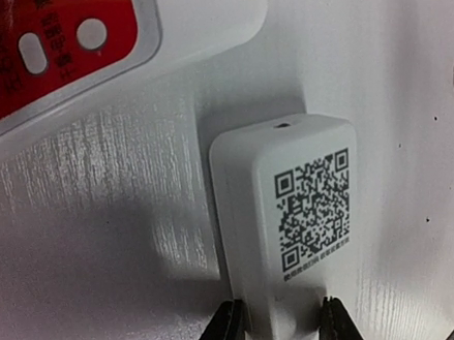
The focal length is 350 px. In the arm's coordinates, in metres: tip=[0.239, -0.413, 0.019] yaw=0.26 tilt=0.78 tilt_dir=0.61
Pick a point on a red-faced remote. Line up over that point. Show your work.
Red-faced remote: at (41, 7)
Where the gripper would land: (279, 317)
Gap right in the image ≈ -0.050 m
Gap up in the image ≈ 0.082 m
Image right, in the arm's axes = (cos(yaw), sin(yaw)) = (cos(0.26), sin(0.26)) = (0.966, 0.257)
Image up, in the arm's axes = (-sin(yaw), cos(yaw)) = (-0.257, 0.966)
Move = gap right · image right + gap up · image up = -0.050 · (0.966, 0.257) + 0.082 · (-0.257, 0.966) = (-0.069, 0.066) m
New position = tip + move = (0.239, -0.413) + (-0.069, 0.066) = (0.170, -0.347) m
Distance to move = √((-0.069)² + 0.066²) = 0.095 m
Already lined up (within 0.02 m)? 0.095 ≥ 0.02, so no
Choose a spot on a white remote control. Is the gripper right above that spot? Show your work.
White remote control: at (285, 204)
Where the gripper would land: (279, 317)
Gap right in the image ≈ -0.003 m
Gap up in the image ≈ 0.040 m
Image right, in the arm's axes = (cos(yaw), sin(yaw)) = (cos(0.26), sin(0.26)) = (0.966, 0.257)
Image up, in the arm's axes = (-sin(yaw), cos(yaw)) = (-0.257, 0.966)
Move = gap right · image right + gap up · image up = -0.003 · (0.966, 0.257) + 0.040 · (-0.257, 0.966) = (-0.013, 0.038) m
New position = tip + move = (0.239, -0.413) + (-0.013, 0.038) = (0.226, -0.375) m
Distance to move = √((-0.013)² + 0.038²) = 0.040 m
Lined up (within 0.02 m)? 0.040 ≥ 0.02, so no
